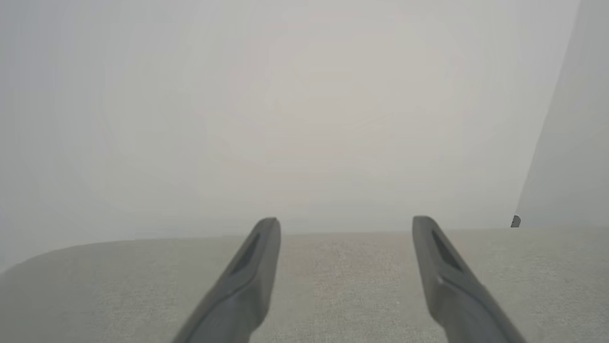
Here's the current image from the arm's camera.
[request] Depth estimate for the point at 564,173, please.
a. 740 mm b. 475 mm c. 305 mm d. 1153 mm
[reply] a. 740 mm
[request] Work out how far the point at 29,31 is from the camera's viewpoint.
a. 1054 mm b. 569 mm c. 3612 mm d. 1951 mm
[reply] b. 569 mm
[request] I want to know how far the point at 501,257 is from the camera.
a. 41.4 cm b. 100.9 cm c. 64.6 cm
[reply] a. 41.4 cm
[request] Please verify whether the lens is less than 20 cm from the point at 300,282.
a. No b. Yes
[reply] a. No
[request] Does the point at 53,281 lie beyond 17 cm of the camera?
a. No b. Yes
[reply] b. Yes
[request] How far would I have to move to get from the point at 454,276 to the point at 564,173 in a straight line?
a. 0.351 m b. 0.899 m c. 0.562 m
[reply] b. 0.899 m
